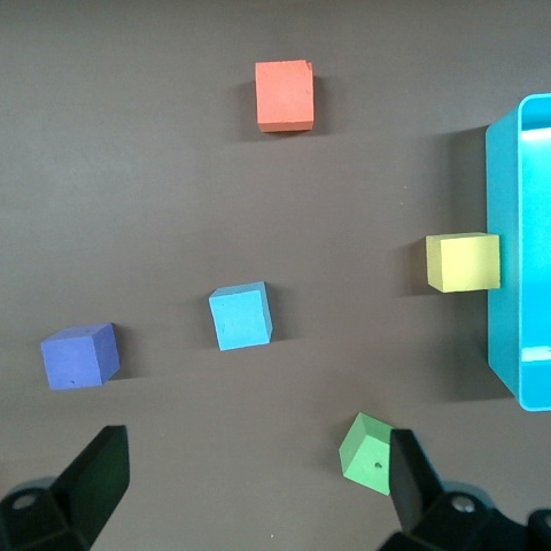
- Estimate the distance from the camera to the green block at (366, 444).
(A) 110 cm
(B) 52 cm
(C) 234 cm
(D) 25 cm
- B
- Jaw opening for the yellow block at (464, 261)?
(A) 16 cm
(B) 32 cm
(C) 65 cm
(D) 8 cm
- D
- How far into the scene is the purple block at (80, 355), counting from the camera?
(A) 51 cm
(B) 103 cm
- A
